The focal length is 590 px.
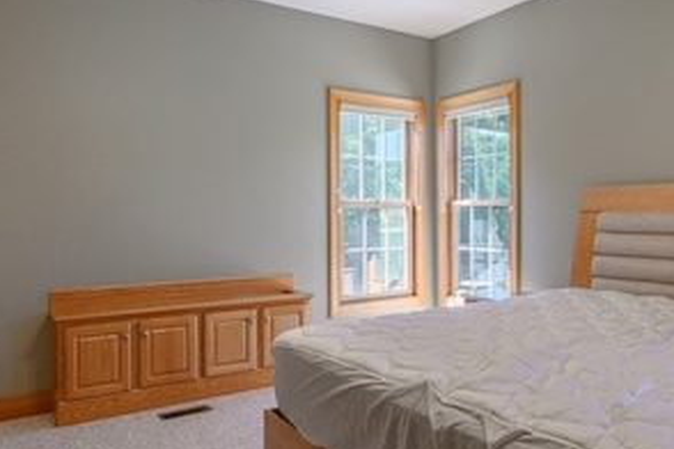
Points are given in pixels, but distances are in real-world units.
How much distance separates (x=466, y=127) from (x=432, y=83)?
527 millimetres

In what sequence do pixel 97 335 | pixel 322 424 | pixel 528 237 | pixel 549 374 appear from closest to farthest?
pixel 549 374, pixel 322 424, pixel 97 335, pixel 528 237

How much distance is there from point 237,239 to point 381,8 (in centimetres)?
202

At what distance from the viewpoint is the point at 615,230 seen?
3.38 m

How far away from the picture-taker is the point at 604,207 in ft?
11.6

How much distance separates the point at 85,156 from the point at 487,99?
284 centimetres

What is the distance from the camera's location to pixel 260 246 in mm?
4478

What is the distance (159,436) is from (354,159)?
8.30 ft

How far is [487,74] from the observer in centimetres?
457

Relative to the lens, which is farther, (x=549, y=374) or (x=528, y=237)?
(x=528, y=237)

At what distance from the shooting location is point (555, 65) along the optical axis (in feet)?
13.1

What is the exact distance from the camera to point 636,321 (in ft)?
8.05

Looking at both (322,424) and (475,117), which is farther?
(475,117)

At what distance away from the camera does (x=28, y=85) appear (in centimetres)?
377

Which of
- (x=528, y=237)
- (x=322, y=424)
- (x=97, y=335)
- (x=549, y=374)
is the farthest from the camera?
(x=528, y=237)

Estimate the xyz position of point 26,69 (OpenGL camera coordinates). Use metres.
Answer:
(-1.76, 0.91, -3.76)

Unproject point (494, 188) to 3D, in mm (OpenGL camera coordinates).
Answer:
(1298, 289, -4655)

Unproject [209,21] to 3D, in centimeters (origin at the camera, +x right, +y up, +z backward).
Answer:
(-83, 140, -425)

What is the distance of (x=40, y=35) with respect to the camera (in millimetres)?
3787

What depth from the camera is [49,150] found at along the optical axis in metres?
3.82

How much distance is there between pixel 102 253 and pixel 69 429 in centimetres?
105

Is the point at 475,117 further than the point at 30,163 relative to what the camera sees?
Yes

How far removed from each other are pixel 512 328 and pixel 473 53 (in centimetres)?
300
